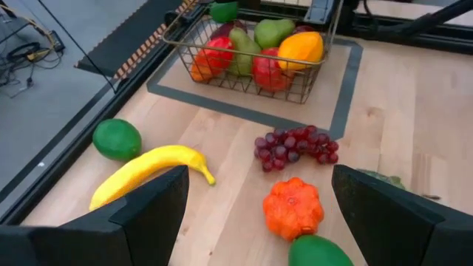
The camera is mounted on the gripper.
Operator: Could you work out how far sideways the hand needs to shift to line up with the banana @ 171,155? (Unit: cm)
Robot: left: 11.7 centimeters
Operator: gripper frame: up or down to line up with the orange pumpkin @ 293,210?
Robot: down
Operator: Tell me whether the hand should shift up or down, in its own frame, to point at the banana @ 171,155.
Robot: down
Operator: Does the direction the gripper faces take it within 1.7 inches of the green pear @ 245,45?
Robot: no
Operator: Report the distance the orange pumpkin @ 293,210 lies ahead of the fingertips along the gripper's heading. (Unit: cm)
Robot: 14.6 centimeters
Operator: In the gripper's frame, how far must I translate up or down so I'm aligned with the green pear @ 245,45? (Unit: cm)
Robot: up: 6.1 centimeters
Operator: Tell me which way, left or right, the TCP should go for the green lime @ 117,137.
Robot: left
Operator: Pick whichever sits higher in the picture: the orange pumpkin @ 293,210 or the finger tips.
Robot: the finger tips
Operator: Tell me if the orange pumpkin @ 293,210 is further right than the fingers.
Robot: yes
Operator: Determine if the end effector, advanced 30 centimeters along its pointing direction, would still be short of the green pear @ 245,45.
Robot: yes
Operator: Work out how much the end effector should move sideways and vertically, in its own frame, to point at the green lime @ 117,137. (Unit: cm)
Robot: left: 20.4 centimeters and down: 7.8 centimeters
